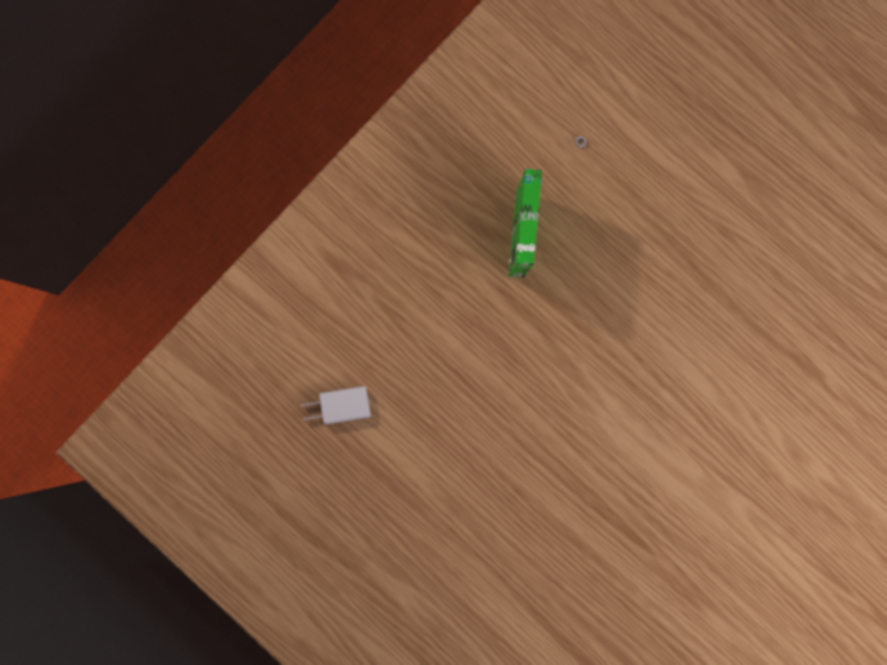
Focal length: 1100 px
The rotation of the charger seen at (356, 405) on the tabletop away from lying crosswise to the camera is 9°.
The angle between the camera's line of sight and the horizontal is 86°.
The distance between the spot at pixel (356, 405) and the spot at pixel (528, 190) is 252 millimetres.
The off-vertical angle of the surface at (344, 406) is 90°.
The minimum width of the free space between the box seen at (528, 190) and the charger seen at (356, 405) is 168 millimetres.
